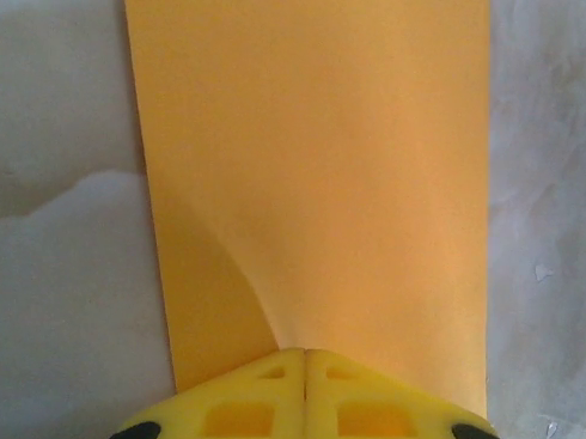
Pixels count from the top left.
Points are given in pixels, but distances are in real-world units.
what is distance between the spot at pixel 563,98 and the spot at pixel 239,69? About 0.131 meters.
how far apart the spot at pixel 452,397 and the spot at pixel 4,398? About 0.114 meters.
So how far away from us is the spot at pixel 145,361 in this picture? About 0.076 meters.
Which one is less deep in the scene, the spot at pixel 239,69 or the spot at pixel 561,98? The spot at pixel 239,69.
